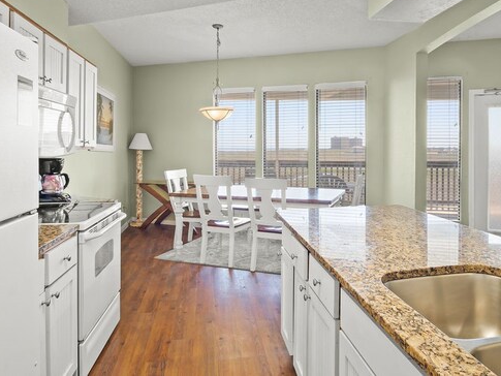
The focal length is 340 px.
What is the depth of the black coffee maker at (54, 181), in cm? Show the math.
Endpoints: (54, 157), (54, 205)
Physical span ≈ 32.4 cm
Span in the image = 205 - 157 = 48 px
Depth = focal length · physical span / span in the image = 340 · 32.4 / 48 = 229.5 cm
